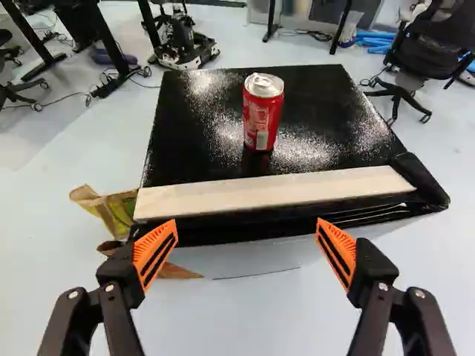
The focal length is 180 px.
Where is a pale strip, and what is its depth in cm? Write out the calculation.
Position in the image: (188, 199)
Edge pixels: (136, 205), (403, 178)
Size in pixels = sqrt((403 - 136)**2 + (205 - 178)**2) = 268 px
Physical size ~ 42.2 cm
Distance = focal length * physical size / size in pixels = 180 * 42.2 / 268 = 28.3 cm
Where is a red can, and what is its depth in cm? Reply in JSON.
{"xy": [263, 88], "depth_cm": 23.5}
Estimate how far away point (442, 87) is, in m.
1.91
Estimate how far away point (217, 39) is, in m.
2.34
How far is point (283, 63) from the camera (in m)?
2.07
